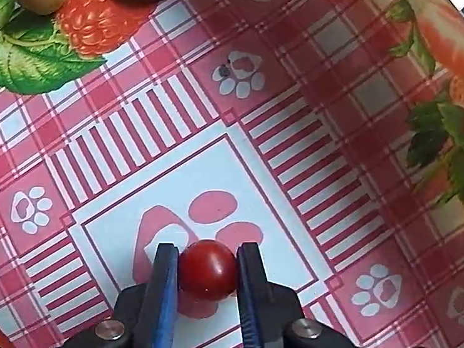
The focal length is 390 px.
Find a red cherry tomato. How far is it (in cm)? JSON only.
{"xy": [205, 273], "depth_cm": 10.8}
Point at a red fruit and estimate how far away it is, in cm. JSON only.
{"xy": [97, 24], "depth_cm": 15.2}
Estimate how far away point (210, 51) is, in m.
0.145
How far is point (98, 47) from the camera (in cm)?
15.1
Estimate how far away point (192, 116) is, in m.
0.142
